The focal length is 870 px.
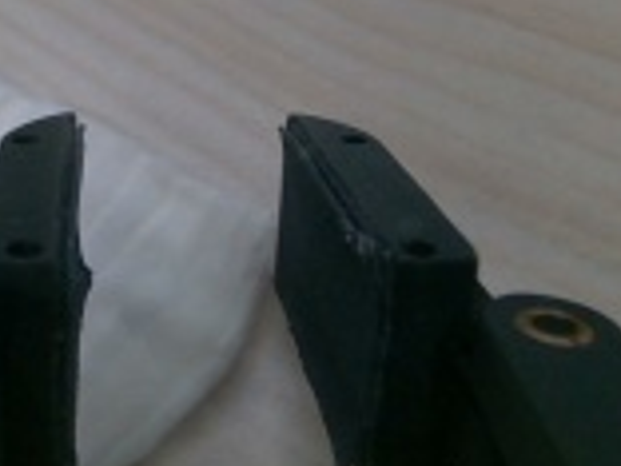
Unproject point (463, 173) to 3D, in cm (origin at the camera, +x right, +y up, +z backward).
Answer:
(2.1, 0.9, -13.1)

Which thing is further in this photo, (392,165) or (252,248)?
(252,248)

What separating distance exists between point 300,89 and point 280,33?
1.1 centimetres

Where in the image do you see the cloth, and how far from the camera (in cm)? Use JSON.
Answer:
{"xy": [141, 256], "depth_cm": 12.4}

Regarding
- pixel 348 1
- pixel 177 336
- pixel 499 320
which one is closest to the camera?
pixel 499 320

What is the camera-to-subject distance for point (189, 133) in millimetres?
132

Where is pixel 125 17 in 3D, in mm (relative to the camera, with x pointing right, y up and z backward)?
(-31, 36, -140)

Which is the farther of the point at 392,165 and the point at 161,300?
the point at 161,300

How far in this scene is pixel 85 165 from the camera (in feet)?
0.424

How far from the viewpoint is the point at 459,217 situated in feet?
0.421

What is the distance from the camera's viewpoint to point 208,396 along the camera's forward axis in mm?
117

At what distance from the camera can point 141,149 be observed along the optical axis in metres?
0.131

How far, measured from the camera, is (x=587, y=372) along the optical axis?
70 millimetres

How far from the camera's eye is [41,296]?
0.070m

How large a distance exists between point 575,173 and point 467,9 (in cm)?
3.1

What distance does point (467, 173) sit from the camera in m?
0.131

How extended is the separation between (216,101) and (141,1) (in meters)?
0.024
